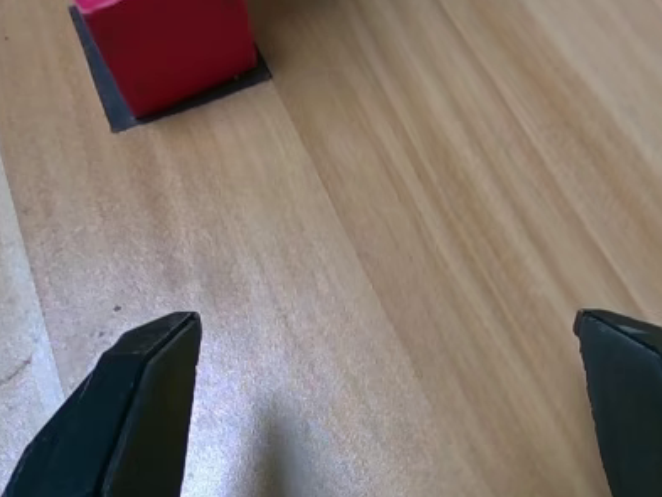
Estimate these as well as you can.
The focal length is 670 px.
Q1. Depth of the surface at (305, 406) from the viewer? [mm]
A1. I'd estimate 152 mm.

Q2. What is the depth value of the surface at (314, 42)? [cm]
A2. About 20.4 cm.

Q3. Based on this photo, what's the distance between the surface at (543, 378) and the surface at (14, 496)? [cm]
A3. Close to 11.8 cm.

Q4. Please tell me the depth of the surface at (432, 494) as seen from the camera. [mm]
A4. I'd estimate 142 mm.

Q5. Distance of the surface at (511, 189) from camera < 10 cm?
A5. no

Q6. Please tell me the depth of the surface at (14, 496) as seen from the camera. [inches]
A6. It's 2.9 in away.

